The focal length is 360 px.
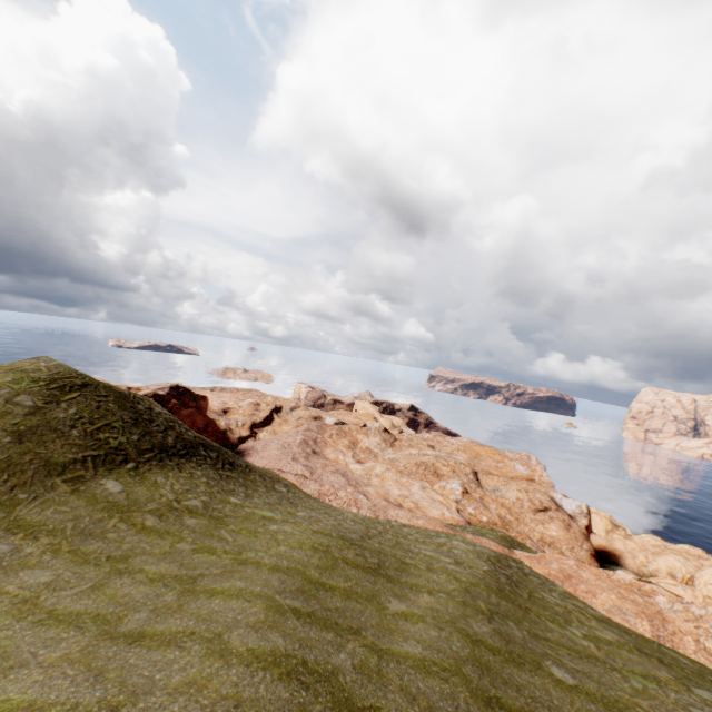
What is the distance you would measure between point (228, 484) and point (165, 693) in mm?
19517

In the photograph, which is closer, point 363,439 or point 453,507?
point 453,507

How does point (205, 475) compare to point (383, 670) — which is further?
point (205, 475)

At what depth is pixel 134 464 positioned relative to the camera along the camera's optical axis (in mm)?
20594

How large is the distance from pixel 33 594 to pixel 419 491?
33.9 m

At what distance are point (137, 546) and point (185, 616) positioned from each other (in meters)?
6.09

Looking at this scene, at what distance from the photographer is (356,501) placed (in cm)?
3195

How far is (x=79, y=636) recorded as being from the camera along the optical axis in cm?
852

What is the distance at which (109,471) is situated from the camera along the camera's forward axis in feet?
63.0

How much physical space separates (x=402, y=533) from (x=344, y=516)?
4586 millimetres

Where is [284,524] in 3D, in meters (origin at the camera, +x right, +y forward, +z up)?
(-4.09, 20.31, -9.62)

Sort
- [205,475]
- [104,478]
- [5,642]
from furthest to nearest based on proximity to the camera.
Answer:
[205,475], [104,478], [5,642]

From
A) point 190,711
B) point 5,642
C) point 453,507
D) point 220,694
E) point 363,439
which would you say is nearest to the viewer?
point 190,711

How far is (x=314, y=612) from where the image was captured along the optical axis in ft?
36.8

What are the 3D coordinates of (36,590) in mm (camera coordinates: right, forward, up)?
(-9700, 10797, -7102)

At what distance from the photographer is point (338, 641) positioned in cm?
980

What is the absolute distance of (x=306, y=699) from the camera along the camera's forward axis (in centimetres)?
696

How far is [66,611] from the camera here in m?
9.81

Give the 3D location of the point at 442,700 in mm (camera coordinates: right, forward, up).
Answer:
(2087, 8617, -8334)

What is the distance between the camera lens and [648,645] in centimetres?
1755

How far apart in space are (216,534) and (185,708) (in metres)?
12.0

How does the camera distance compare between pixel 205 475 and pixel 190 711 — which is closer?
pixel 190 711

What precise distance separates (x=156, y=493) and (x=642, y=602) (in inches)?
1166
